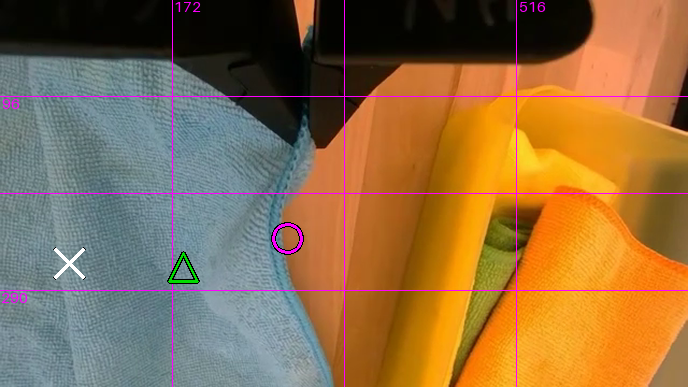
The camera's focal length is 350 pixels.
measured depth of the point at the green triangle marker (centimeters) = 17.1
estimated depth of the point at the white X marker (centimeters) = 15.1
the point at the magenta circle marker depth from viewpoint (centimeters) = 19.7
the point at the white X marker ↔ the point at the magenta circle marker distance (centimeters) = 10.0
